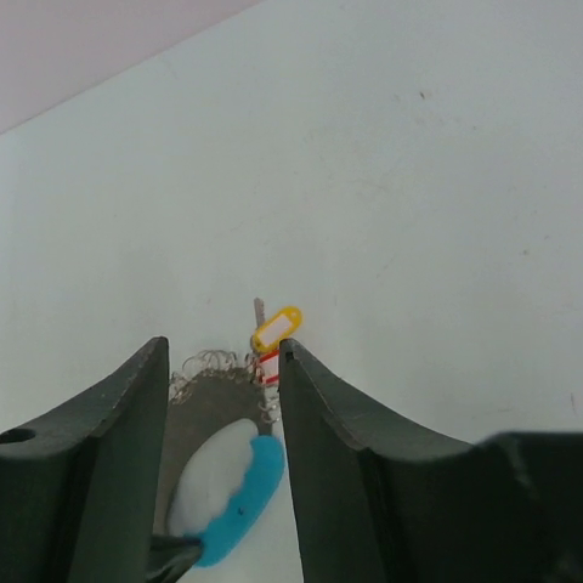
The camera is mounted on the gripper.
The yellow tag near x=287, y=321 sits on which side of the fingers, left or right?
right
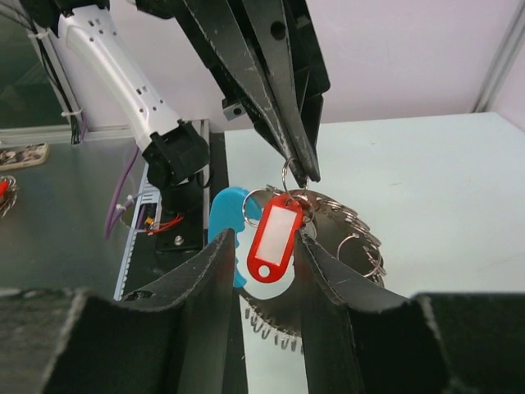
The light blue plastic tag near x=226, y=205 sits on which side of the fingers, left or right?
left
